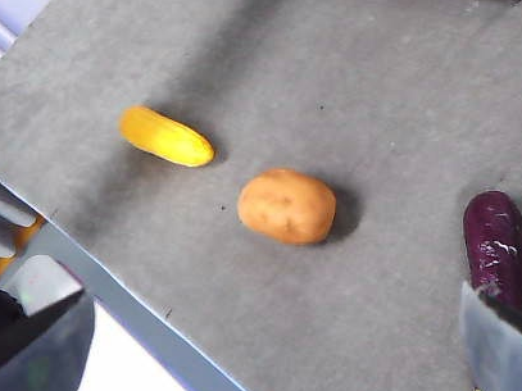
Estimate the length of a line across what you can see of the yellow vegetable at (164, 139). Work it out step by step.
Actual size ~ 4.0 cm
Opposite edges: (158, 155), (174, 120)
Size in the image = sqrt((174 - 158)**2 + (155 - 120)**2) = 38 px
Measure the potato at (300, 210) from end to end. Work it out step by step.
Actual size ~ 8.4 cm
Opposite edges: (243, 189), (332, 222)
Size in the image = sqrt((332 - 243)**2 + (222 - 189)**2) = 95 px
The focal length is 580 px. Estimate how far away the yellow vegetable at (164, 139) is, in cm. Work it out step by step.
Distance = focal length * actual size / size in the image = 580 * 4.0 / 38 = 61.1 cm
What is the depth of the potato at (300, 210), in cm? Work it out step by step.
Distance = focal length * actual size / size in the image = 580 * 8.4 / 95 = 51.3 cm
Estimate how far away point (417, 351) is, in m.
0.430
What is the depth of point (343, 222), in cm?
50.4
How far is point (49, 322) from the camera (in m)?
0.108
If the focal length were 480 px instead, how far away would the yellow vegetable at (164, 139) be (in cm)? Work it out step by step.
Distance = focal length * actual size / size in the image = 480 * 4.0 / 38 = 50.5 cm
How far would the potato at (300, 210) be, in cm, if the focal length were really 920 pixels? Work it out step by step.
Distance = focal length * actual size / size in the image = 920 * 8.4 / 95 = 81.3 cm
